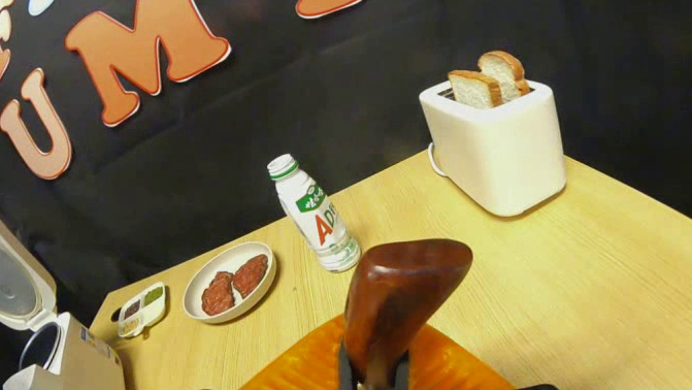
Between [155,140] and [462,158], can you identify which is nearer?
[462,158]

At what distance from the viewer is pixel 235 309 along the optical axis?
0.45 meters

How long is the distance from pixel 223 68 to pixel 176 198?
37.0cm

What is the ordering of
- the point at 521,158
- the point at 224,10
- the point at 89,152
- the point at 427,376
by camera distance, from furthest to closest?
the point at 89,152 > the point at 224,10 > the point at 521,158 > the point at 427,376

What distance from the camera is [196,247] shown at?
0.81 m

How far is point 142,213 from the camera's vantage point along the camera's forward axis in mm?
739

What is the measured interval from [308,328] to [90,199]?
719mm

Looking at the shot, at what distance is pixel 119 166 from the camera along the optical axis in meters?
0.67

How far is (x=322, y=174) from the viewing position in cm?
76.5

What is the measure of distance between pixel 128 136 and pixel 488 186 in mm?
753

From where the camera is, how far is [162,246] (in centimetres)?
79.0

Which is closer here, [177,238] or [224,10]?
[224,10]

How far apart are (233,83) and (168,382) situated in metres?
0.65

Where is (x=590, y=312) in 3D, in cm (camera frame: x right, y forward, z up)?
(21.7, 22.2, -12.8)

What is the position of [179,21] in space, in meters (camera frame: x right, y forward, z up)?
(-0.366, 0.547, 0.406)

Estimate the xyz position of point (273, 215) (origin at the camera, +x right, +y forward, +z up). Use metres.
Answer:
(-0.177, 0.795, -0.057)

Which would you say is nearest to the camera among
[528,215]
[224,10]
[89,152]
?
[528,215]

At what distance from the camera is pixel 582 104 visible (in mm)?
628

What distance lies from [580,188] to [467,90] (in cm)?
21.1

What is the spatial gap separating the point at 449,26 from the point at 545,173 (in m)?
0.48

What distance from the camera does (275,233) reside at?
2.197 feet

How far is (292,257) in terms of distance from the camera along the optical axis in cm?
56.0

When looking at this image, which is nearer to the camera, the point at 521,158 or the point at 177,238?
the point at 521,158
